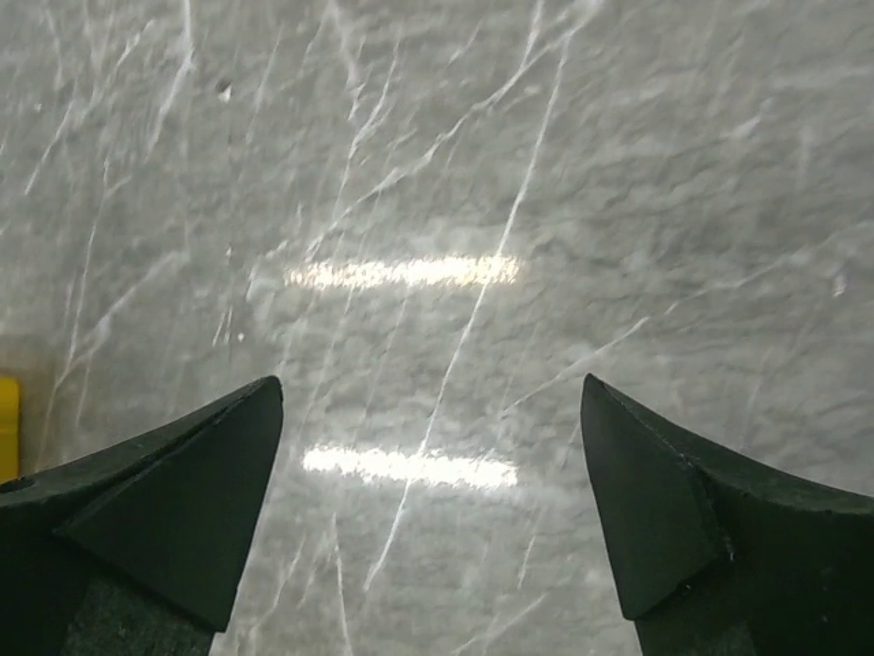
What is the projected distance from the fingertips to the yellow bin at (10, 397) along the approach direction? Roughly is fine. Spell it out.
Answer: Thirteen centimetres.
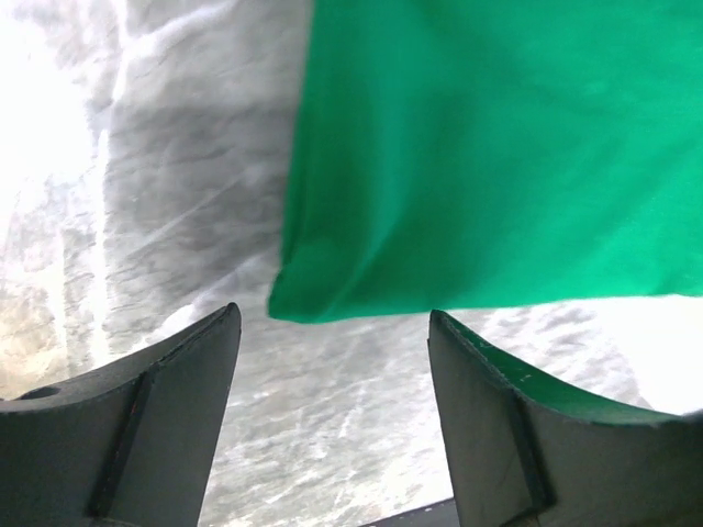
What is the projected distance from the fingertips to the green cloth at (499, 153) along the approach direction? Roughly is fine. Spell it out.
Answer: Four centimetres.
